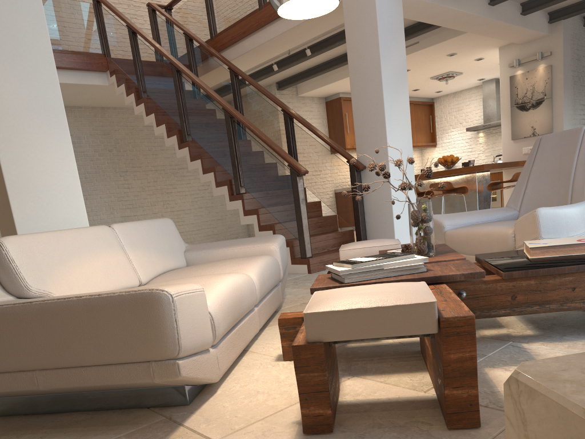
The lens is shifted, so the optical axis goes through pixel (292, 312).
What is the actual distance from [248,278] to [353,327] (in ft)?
4.07

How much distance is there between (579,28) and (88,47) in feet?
24.9

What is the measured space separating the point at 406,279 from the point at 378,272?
0.13m

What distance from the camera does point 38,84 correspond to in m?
3.10

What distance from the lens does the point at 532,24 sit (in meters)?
7.21

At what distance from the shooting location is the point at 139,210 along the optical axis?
31.6ft

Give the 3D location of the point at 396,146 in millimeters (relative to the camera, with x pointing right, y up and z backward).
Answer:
(1128, 1802, -5418)

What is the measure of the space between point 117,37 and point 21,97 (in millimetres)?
5029

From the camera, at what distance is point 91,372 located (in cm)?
175

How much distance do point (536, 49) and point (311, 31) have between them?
3.87 metres

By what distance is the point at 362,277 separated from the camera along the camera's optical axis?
6.81ft

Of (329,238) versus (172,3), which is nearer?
(329,238)

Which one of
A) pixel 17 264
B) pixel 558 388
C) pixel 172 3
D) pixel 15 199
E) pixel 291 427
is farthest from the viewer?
pixel 172 3

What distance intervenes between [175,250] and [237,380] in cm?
159

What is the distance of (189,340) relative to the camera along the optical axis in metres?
1.77

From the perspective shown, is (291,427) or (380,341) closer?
(291,427)

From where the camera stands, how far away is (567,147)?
11.3ft

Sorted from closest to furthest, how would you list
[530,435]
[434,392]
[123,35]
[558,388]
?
[558,388]
[530,435]
[434,392]
[123,35]

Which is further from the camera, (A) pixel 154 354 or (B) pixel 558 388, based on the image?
(A) pixel 154 354

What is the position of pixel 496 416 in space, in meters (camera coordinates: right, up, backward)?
(0.65, -0.33, -1.58)

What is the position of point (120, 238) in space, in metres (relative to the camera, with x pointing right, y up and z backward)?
(-0.99, 0.43, -2.87)

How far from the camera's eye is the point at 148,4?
26.1 ft

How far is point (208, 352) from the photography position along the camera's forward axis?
6.60 ft
